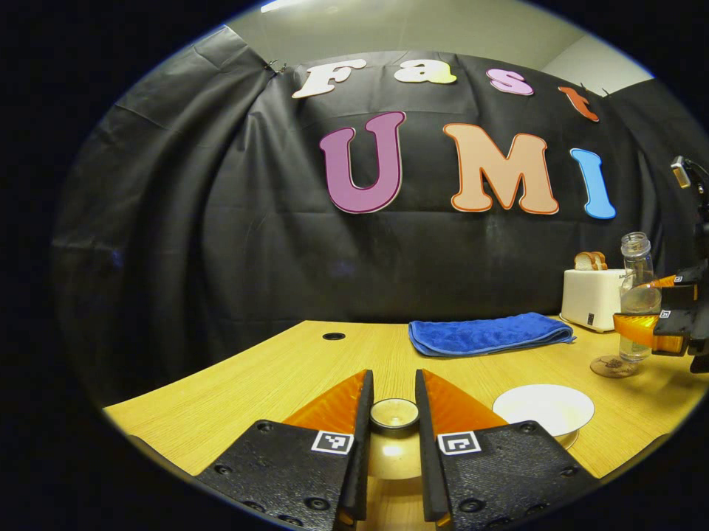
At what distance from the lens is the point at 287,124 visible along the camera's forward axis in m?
0.645

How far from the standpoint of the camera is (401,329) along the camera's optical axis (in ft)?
1.877

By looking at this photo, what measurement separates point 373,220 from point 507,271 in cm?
39.6

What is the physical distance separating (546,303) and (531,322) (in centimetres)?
18.0

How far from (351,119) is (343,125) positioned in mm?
35

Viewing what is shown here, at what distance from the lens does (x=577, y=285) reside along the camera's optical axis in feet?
1.285

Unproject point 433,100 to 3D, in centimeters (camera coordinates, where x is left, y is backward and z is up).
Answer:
(-22.0, -55.6, 61.2)

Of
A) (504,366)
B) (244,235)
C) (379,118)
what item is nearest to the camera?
(504,366)

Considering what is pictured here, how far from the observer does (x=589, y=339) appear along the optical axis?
0.277m

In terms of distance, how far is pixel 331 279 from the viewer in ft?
2.151

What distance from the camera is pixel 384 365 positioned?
0.348 m

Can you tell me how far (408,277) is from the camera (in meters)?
0.605

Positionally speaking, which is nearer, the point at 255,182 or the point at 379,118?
the point at 379,118

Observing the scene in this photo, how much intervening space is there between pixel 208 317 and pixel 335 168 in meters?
0.613

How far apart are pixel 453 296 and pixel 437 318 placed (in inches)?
3.24

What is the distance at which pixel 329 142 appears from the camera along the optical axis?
628 millimetres

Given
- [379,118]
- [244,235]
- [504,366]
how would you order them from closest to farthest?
1. [504,366]
2. [379,118]
3. [244,235]

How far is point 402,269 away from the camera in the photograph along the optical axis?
607 mm

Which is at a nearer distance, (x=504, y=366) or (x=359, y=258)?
(x=504, y=366)

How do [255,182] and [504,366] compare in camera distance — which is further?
[255,182]

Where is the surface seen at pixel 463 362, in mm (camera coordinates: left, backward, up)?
(-173, -328, -184)

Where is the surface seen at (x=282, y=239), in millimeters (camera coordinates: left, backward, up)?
(211, -663, 86)

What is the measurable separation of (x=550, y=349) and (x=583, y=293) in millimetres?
218
